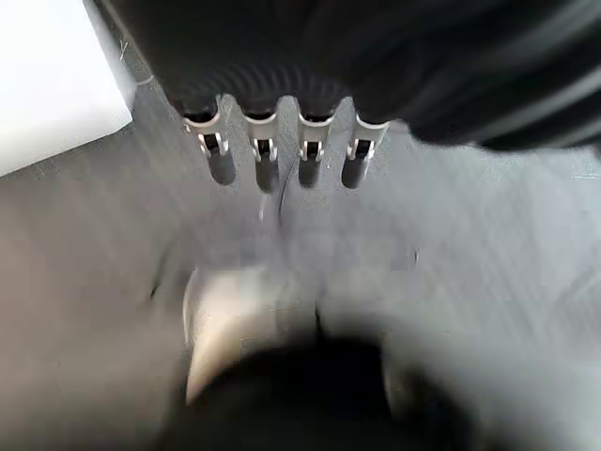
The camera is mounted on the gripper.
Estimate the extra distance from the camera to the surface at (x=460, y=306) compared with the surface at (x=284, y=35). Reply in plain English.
Behind the surface at (x=284, y=35), at a greater camera distance, sits the surface at (x=460, y=306), by 629 millimetres.

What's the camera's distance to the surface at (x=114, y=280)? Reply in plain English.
The distance from the camera to the surface at (x=114, y=280) is 559 millimetres.

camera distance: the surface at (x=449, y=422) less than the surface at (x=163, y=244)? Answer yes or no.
Yes.

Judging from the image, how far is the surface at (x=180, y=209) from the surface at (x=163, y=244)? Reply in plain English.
Straight-line distance, the surface at (x=180, y=209) to the surface at (x=163, y=244): 77 millimetres.

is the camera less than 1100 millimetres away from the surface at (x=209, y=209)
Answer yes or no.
Yes.

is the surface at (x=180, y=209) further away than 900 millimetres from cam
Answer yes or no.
No.

